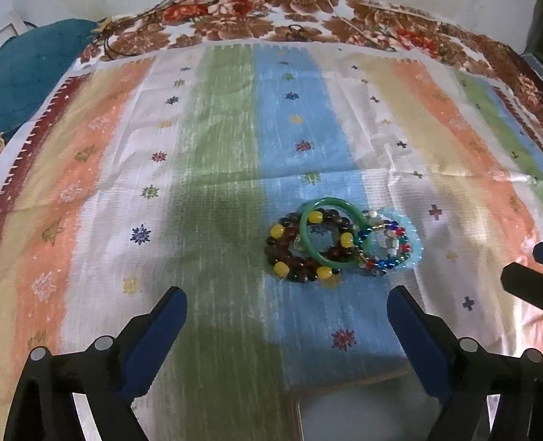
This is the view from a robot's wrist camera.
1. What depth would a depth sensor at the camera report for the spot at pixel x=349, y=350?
20.3cm
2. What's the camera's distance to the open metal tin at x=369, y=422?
16.3cm
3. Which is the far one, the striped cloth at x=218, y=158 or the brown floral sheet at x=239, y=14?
The brown floral sheet
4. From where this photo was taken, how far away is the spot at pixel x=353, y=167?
30.6cm
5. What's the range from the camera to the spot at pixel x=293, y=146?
32.6cm
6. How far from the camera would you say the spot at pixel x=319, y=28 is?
54.9cm
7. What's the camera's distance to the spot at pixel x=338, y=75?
42.8cm
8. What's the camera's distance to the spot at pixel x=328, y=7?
57.9cm
